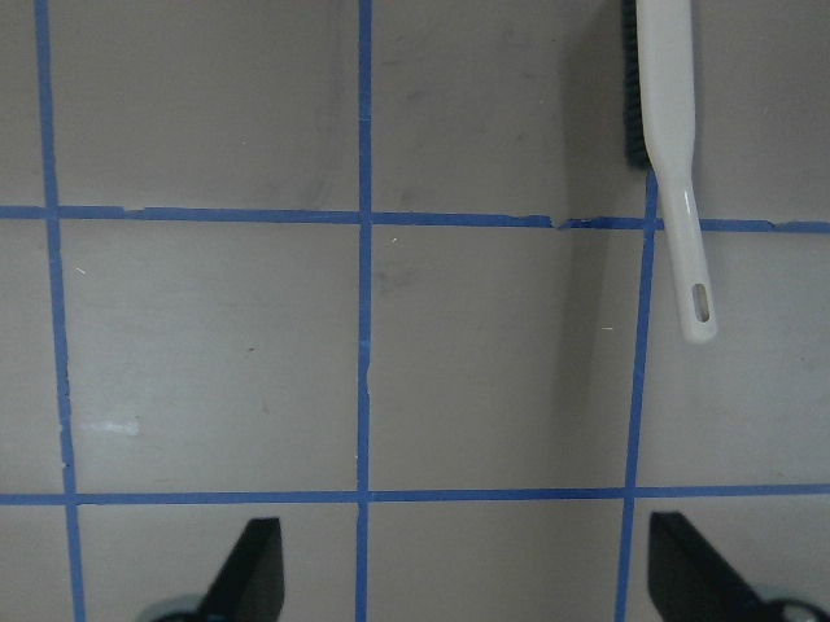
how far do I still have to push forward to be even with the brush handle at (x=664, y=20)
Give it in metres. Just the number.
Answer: 0.290
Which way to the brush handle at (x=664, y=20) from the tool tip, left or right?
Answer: right
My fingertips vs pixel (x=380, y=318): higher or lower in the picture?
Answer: lower
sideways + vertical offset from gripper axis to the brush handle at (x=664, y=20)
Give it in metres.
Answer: right 0.164, up 0.241
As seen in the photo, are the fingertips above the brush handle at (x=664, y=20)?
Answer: no
